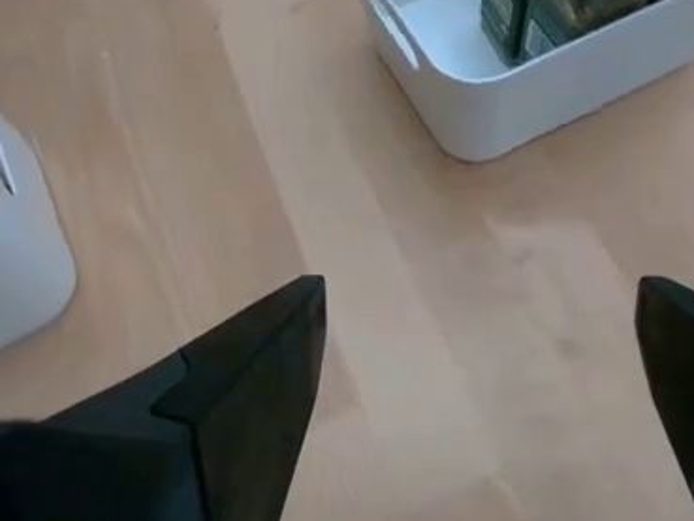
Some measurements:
### In a straight line, how far is the white bin at [10, 279] from the fingertips?
around 0.239m

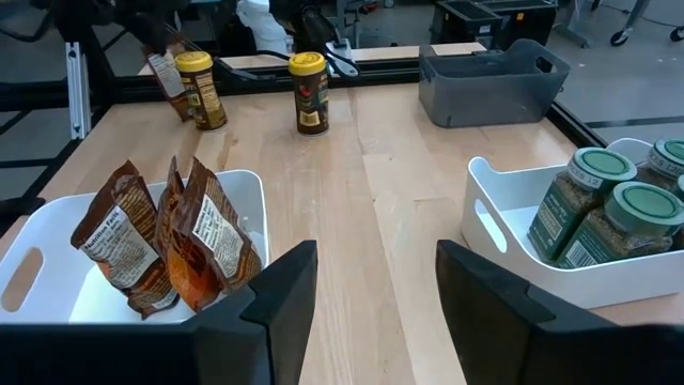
### In a straight line, how far is the taco seasoning packet at [196, 283] from the fingertips?
around 0.224m

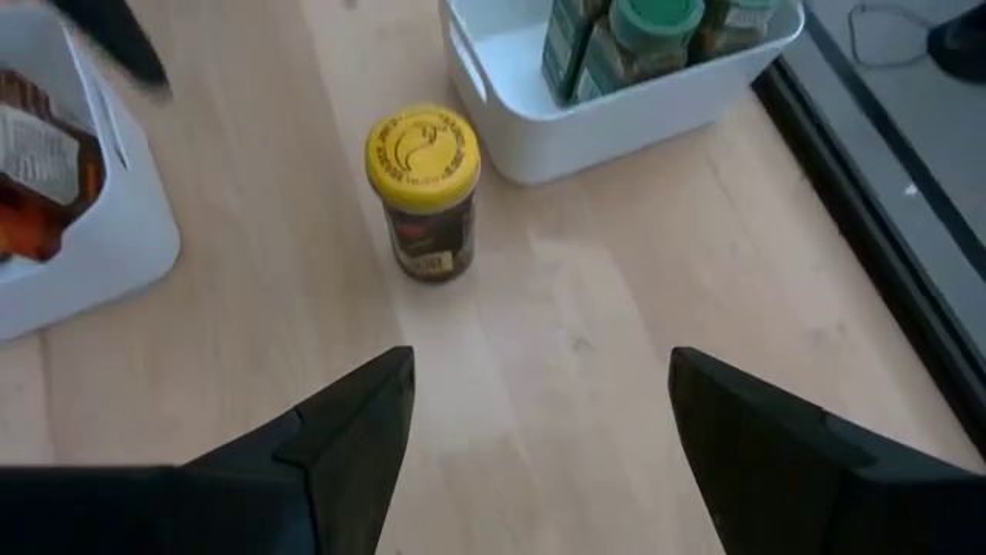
### In a straight line, how far is the white bin at [546, 139] from the fingertips?
around 0.190m

